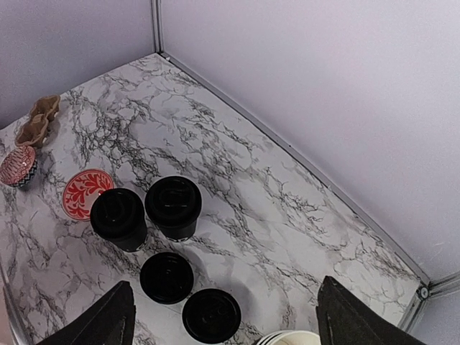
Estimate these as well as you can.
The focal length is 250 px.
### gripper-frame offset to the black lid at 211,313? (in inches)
Left by 0.8 inches, then down by 10.5 inches, then forward by 6.0 inches

